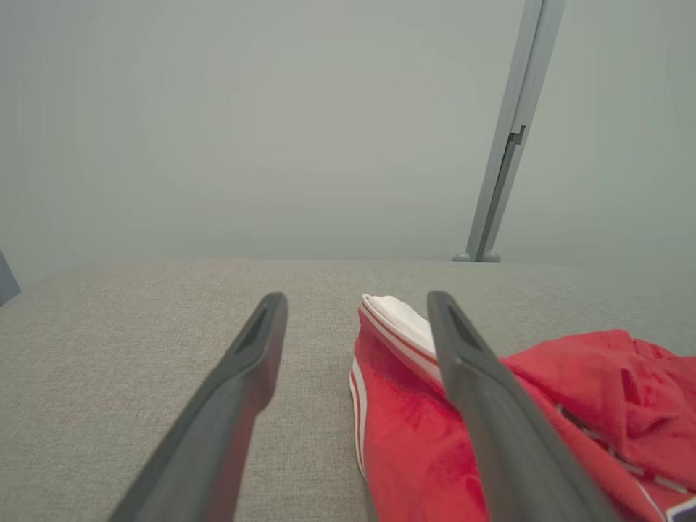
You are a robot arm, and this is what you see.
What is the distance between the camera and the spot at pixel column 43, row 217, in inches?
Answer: I'd estimate 27.2 in.
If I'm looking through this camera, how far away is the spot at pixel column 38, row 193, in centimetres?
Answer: It's 66.9 cm away.
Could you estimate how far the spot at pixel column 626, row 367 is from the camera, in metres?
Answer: 0.153 m or so.
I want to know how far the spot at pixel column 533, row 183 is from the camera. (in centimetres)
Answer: It's about 71.3 cm away.
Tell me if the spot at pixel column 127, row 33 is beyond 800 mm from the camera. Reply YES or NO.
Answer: NO.
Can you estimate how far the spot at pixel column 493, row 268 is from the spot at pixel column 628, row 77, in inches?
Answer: approx 19.8 in
